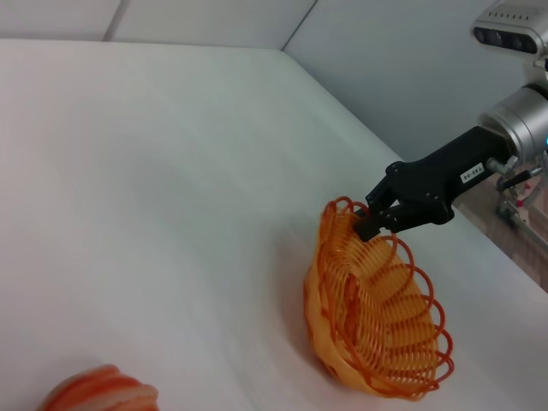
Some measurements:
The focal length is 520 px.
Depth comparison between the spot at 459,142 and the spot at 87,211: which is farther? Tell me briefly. The spot at 459,142 is more distant.
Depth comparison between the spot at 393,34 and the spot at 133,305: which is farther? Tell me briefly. The spot at 393,34 is more distant.
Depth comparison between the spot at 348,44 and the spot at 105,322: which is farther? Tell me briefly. The spot at 348,44 is more distant.
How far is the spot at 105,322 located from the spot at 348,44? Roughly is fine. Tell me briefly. My estimate is 25 inches.
